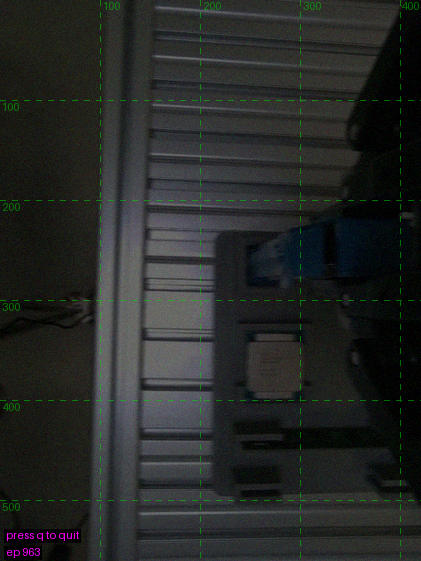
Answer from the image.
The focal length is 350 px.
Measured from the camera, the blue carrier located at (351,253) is 11.2 centimeters away.
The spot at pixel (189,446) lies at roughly 27.1 centimeters from the camera.
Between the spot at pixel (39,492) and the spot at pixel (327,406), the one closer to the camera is the spot at pixel (327,406).
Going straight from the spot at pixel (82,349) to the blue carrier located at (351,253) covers 109.9 centimeters.
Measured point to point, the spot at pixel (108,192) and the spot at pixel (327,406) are 24.1 centimeters apart.
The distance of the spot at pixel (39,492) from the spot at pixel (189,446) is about 109.1 centimeters.
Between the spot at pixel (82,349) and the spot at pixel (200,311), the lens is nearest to the spot at pixel (200,311).
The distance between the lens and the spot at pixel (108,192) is 26.9 centimeters.
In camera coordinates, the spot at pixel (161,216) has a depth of 27.3 centimeters.
